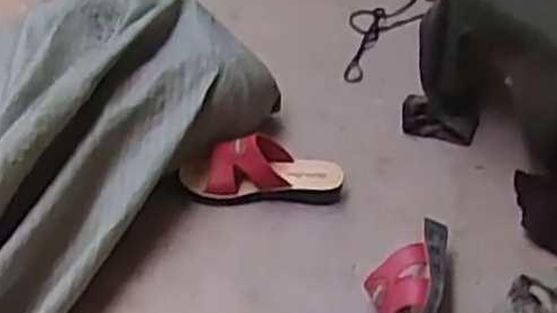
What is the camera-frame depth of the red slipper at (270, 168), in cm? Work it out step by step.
Edge pixels: (178, 172), (343, 172)
Real size parallel to the image plane ≈ 24.3 cm
Apparent size = 343 - 178 = 165 px
Focal length ≈ 830 px
Depth = focal length * real size / apparent size = 830 * 24.3 / 165 = 122.2 cm
